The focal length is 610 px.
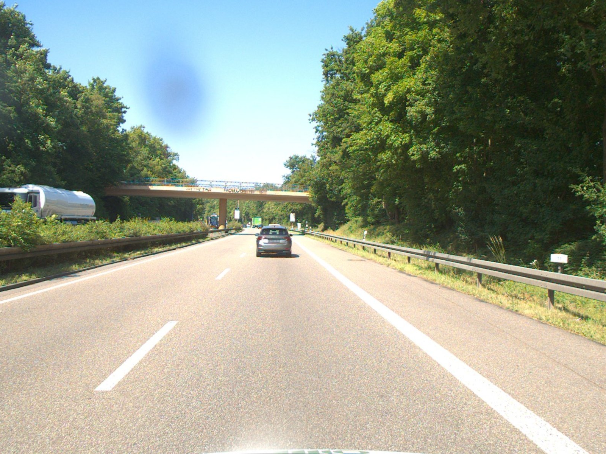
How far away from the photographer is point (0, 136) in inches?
2133

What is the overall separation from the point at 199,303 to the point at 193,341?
3.89 metres

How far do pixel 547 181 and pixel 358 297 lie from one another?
7.96m

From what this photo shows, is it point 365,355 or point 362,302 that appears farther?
point 362,302

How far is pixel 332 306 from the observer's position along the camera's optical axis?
1172cm

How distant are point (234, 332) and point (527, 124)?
1321cm

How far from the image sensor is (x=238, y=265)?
76.0 ft

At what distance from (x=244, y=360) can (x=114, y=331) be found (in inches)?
106

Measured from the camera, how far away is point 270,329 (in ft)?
29.9

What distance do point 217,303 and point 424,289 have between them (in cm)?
565

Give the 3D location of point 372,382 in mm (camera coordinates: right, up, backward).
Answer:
(687, -1473, -6106)

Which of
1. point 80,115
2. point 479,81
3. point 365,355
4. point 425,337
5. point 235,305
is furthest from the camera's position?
point 80,115

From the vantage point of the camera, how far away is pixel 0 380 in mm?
5941

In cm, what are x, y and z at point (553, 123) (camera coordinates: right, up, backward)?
(715, 283, -1766)

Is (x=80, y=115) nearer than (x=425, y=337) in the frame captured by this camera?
No

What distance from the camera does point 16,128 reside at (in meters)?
57.4

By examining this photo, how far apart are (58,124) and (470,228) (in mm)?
48122

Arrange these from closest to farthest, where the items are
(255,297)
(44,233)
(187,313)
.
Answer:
(187,313)
(255,297)
(44,233)

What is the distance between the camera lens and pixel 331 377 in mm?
6336

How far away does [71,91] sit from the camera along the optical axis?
7385 centimetres

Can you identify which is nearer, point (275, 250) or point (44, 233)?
point (44, 233)

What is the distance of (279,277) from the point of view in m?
18.0

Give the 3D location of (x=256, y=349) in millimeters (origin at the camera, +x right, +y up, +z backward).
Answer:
(-592, -1465, -7696)
